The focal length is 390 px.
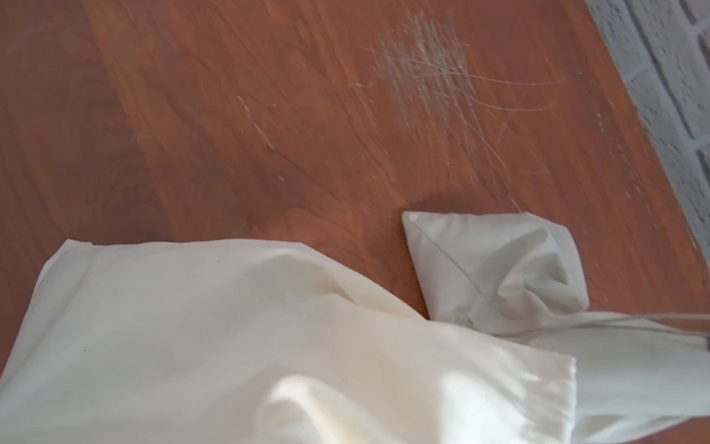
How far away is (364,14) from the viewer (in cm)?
43.6

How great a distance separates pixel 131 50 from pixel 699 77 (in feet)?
2.099

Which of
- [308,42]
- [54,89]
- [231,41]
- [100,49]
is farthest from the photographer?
[308,42]

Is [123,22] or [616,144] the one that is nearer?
[123,22]

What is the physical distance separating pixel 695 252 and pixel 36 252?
2.279 ft

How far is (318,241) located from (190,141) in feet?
0.428

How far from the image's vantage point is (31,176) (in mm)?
267

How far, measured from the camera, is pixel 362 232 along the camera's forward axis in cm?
35.7

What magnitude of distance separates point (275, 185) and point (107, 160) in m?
0.131

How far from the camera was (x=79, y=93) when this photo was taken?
0.299m

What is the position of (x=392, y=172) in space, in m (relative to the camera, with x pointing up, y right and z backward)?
(0.041, 0.033, -0.390)

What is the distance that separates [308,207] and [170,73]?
0.508 ft

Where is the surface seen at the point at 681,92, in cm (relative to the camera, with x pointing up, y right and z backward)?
(14.6, 40.7, -56.8)

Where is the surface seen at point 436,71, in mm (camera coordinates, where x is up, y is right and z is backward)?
(145, 83, -452)

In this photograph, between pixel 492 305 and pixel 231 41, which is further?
pixel 231 41

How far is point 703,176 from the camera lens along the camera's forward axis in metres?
0.565

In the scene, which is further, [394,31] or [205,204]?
[394,31]

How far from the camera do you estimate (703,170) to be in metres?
0.564

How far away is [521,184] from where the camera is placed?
0.452m

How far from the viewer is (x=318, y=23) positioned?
410mm

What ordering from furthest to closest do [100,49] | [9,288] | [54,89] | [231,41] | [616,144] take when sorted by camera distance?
[616,144], [231,41], [100,49], [54,89], [9,288]

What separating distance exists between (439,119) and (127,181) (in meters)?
0.303

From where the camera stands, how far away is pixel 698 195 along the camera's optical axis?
57.3 cm
